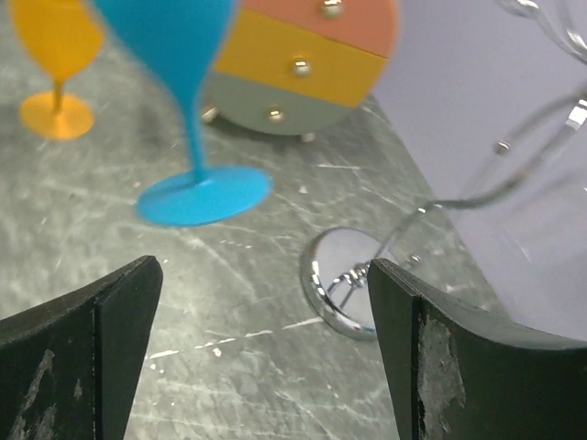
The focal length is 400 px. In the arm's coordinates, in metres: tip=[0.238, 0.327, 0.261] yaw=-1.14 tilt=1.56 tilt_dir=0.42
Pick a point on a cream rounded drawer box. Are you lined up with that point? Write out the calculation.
Cream rounded drawer box: pixel (299, 64)
Where the gripper would land, going straight down: (151, 415)
Gap right in the image ≈ 0.073 m
Gap up in the image ≈ 0.351 m
Image right, in the arm's axes = (cos(yaw), sin(yaw)) = (cos(-1.14), sin(-1.14)) = (0.418, -0.909)
Image up, in the arm's axes = (-sin(yaw), cos(yaw)) = (0.909, 0.418)
Move = gap right * image right + gap up * image up = 0.073 * (0.418, -0.909) + 0.351 * (0.909, 0.418) = (0.350, 0.080) m
New position = tip + move = (0.238, 0.327) + (0.350, 0.080) = (0.588, 0.407) m
Length of the move = sqrt(0.350^2 + 0.080^2) = 0.359 m
Lined up (within 0.02 m)? 0.359 >= 0.02, so no
